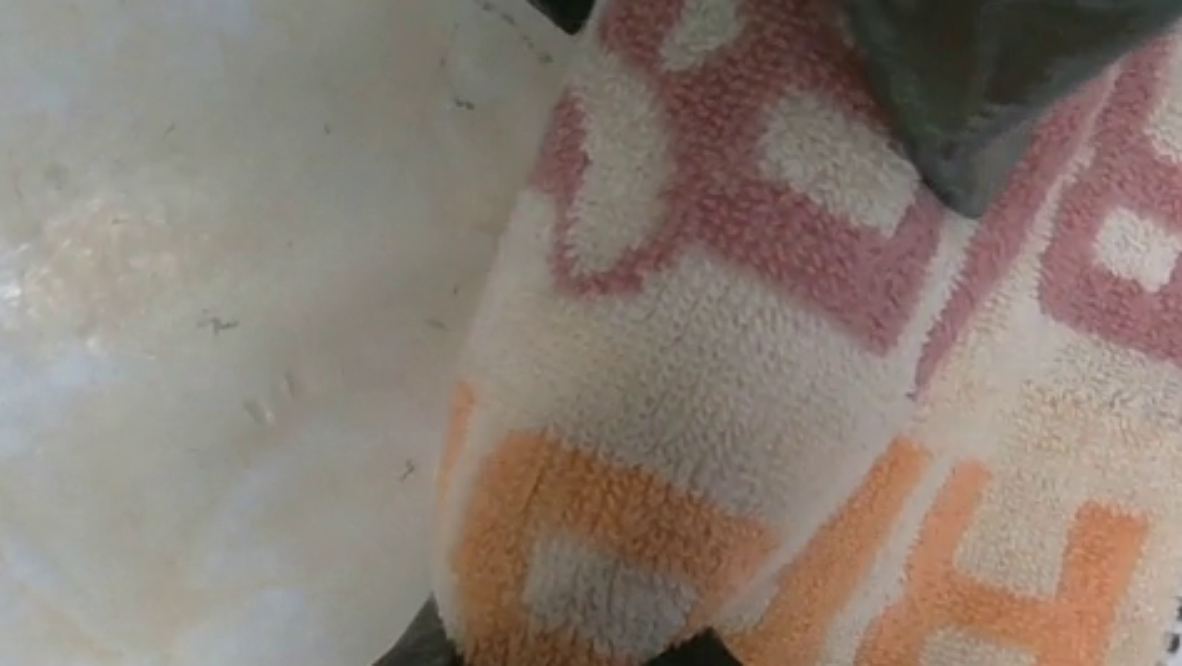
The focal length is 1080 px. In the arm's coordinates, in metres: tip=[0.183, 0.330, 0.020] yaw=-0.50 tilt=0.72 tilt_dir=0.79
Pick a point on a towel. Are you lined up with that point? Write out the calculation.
Towel: pixel (864, 430)
Spot straight below the gripper: (563, 567)
Offset right in the image ≈ 0.021 m
Offset up in the image ≈ 0.028 m
Image right, in the arm's axes = (cos(yaw), sin(yaw)) = (cos(-0.50), sin(-0.50)) = (0.878, -0.479)
Image up, in the arm's axes = (-sin(yaw), cos(yaw)) = (0.479, 0.878)
Move = offset right · image right + offset up · image up = 0.021 · (0.878, -0.479) + 0.028 · (0.479, 0.878) = (0.032, 0.015) m
Target = tip + move = (0.183, 0.330) + (0.032, 0.015) = (0.215, 0.345) m
Length of the move = √(0.032² + 0.015²) = 0.035 m
Lined up (within 0.02 m)? 0.035 ≥ 0.02, so no
